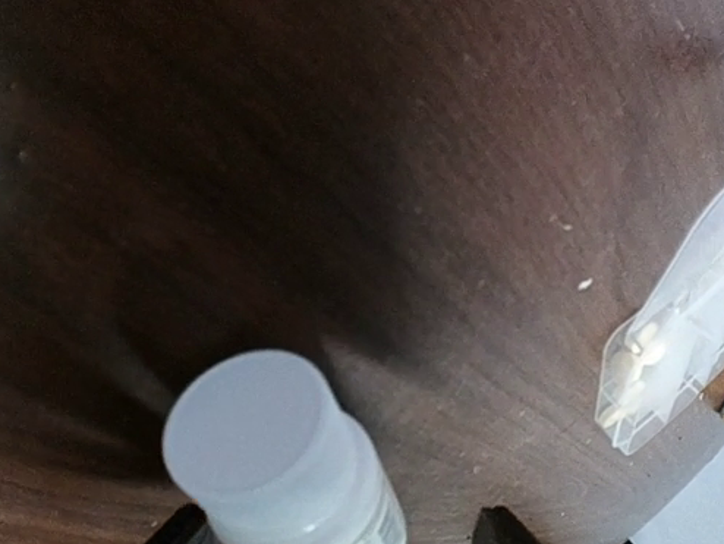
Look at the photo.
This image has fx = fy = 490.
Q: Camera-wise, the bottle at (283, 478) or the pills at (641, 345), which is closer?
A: Between the pills at (641, 345) and the bottle at (283, 478), the nearer to the camera turns out to be the bottle.
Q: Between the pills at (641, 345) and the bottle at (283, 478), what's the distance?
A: The vector from the pills at (641, 345) to the bottle at (283, 478) has a length of 5.2in.
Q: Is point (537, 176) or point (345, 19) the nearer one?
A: Between point (345, 19) and point (537, 176), the nearer to the camera turns out to be point (345, 19).
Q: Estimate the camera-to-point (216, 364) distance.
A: The depth of point (216, 364) is 3.4in.
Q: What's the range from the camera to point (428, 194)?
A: The camera is separated from point (428, 194) by 3.4in.
